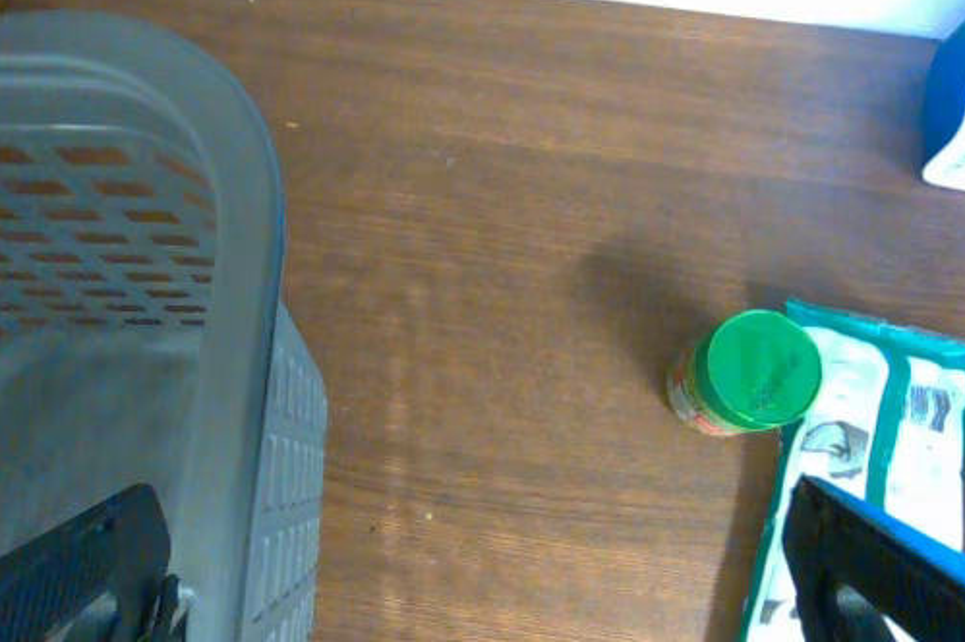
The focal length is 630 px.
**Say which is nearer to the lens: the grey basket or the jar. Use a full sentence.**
Out of the grey basket and the jar, closest to the camera is the jar.

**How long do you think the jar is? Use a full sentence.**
Measured end to end, the jar is approximately 9.7 cm.

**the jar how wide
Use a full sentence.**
The real width of the jar is roughly 6.2 cm.

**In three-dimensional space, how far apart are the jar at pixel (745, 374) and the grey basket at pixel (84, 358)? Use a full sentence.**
The segment joining the jar at pixel (745, 374) and the grey basket at pixel (84, 358) has a length of 41.8 cm.

